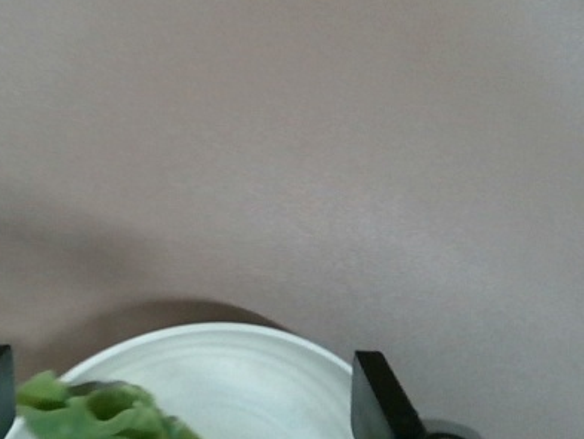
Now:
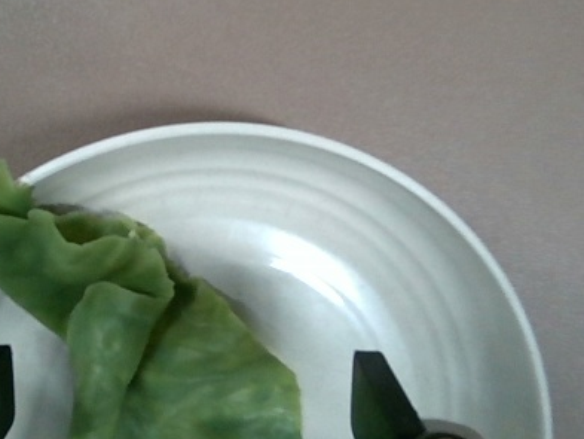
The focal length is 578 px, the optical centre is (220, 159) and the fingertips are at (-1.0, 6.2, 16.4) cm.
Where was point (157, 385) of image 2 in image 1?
out of view
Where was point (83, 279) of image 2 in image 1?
[104, 436]
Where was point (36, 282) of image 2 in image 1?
out of view
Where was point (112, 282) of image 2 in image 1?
[124, 436]
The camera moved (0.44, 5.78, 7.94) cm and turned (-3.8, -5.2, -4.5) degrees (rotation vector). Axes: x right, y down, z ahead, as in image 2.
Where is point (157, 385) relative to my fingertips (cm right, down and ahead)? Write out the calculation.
In image 1: out of view, so can't triangulate
Estimated depth ≈ 16.2 cm
Right of the camera = (x - centre x) · depth / focal length = (157 - 220) · 16.2 / 578 = -1.8 cm
Down from the camera = (y - centre y) · depth / focal length = (385 - 159) · 16.2 / 578 = 6.3 cm
From the fingertips = (right, down, depth) - fingertips = (-1.8, 6.3, 16.2) - (-1.0, 6.2, 16.4) = (-0.8, 0.1, -0.2) cm
Would closing now pinch that exact spot? yes
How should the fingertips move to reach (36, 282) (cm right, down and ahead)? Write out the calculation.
In image 1: out of view, so can't triangulate
Estimated depth ≈ 14.7 cm
Right of the camera = (x - centre x) · depth / focal length = (36 - 220) · 14.7 / 578 = -4.7 cm
Down from the camera = (y - centre y) · depth / focal length = (282 - 159) · 14.7 / 578 = 3.1 cm
From the fingertips = (right, down, depth) - fingertips = (-4.7, 3.1, 14.7) - (-1.0, 6.2, 16.4) = (-3.7, -3.1, -1.7) cm
Would closing now pinch that exact spot? no
